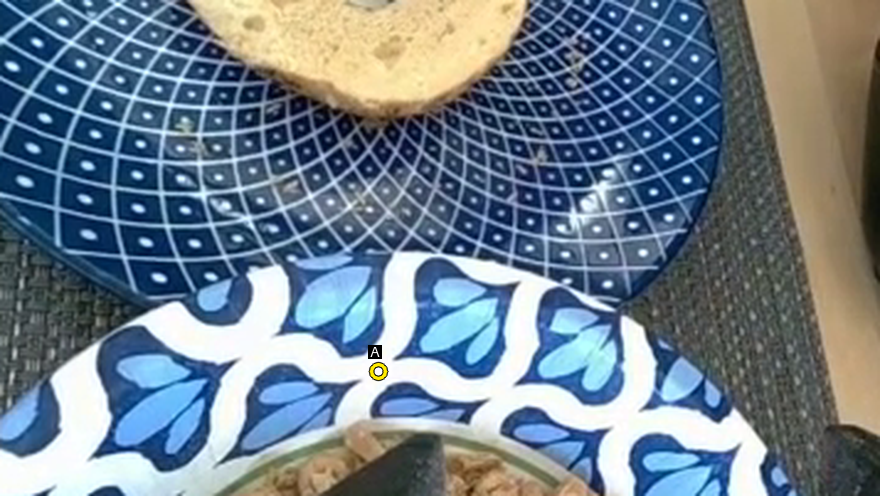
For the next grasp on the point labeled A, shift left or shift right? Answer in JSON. {"value": "left"}
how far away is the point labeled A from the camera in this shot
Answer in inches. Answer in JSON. {"value_in": 6.5}
